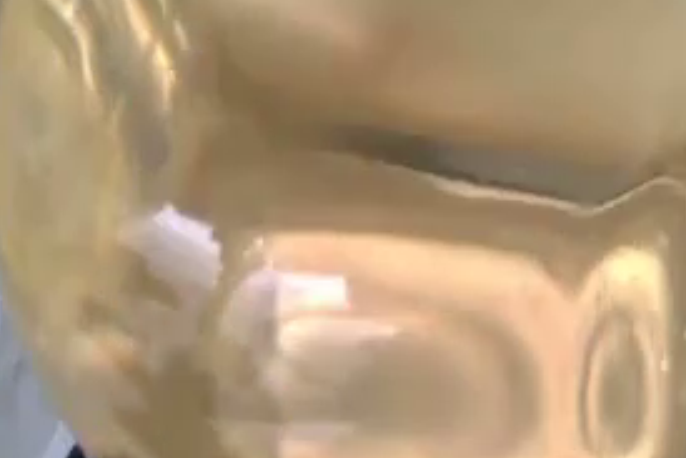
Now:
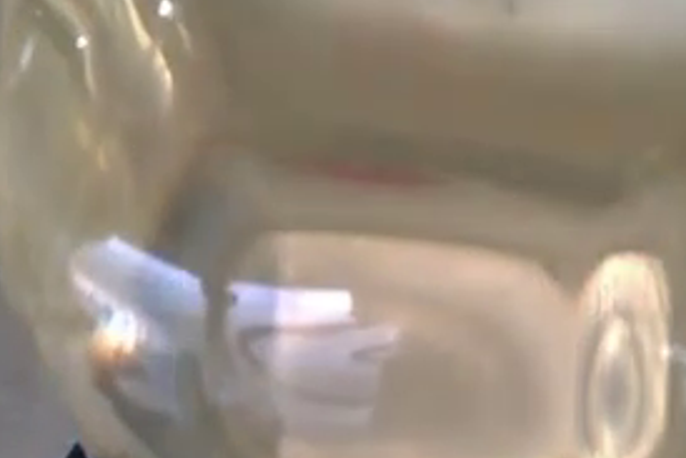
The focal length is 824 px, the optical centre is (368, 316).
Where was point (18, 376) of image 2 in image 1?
out of view
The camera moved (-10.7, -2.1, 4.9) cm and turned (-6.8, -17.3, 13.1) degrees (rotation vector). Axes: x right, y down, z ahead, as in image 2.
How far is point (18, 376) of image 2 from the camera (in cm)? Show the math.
Match in image 1: out of view, so can't triangulate
Depth ≈ 38.1 cm
